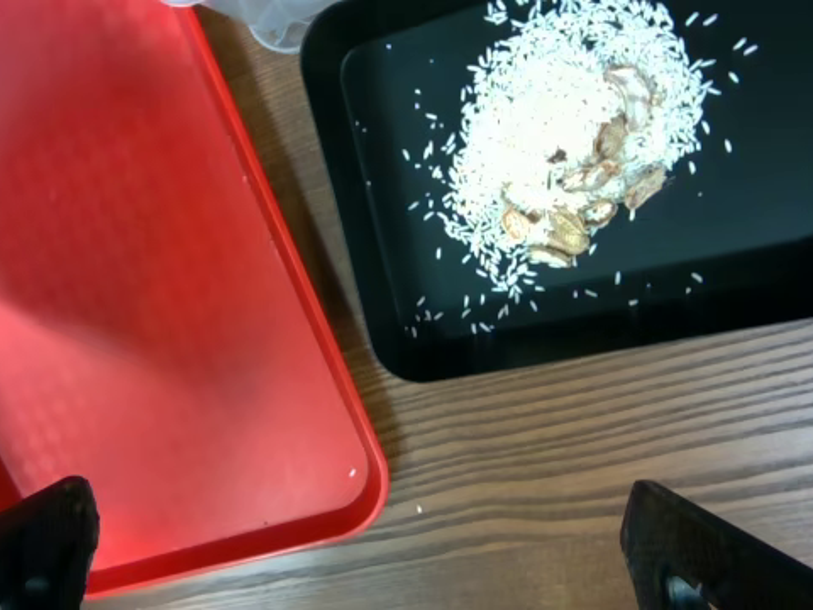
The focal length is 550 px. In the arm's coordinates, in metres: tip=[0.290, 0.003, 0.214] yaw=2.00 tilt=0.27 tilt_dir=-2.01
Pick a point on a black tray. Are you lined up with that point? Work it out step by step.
Black tray: at (779, 222)
Spot straight below the gripper: (431, 281)
Error right in the image ≈ 0.166 m
Error up in the image ≈ 0.037 m
Image right, in the arm's axes = (cos(yaw), sin(yaw)) = (cos(2.00), sin(2.00)) = (-0.416, 0.909)
Image up, in the arm's axes = (-sin(yaw), cos(yaw)) = (-0.909, -0.416)
Move = error right × image right + error up × image up = 0.166 × (-0.416, 0.909) + 0.037 × (-0.909, -0.416) = (-0.103, 0.136) m
New position = tip + move = (0.290, 0.003) + (-0.103, 0.136) = (0.187, 0.139) m
Length of the move = √((-0.103)² + 0.136²) = 0.171 m
Lined up (within 0.02 m)? 0.171 ≥ 0.02, so no
